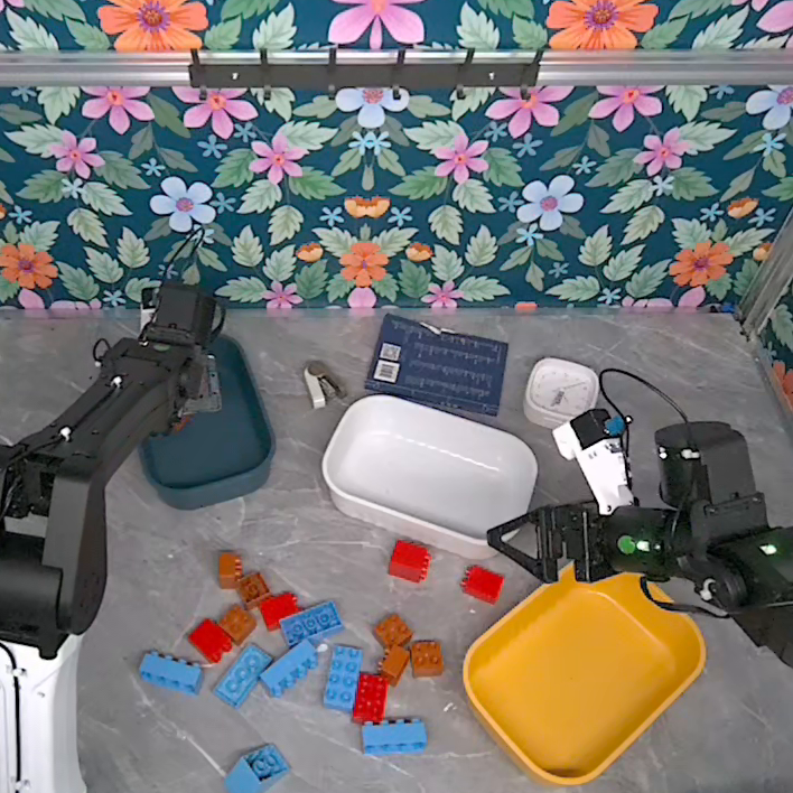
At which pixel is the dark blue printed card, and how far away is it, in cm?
(427, 366), 114.7 cm
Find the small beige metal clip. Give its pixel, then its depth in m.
(316, 375), 1.123 m
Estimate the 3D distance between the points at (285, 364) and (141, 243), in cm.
26.7
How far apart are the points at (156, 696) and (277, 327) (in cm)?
54.8
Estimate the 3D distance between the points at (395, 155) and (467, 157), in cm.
9.3
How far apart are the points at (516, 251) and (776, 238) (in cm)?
35.9
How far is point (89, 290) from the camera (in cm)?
122.5
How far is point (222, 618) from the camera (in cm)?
91.5
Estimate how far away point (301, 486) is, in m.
1.04
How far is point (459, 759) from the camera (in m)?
0.83
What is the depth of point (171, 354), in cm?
75.7
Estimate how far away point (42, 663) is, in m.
0.58
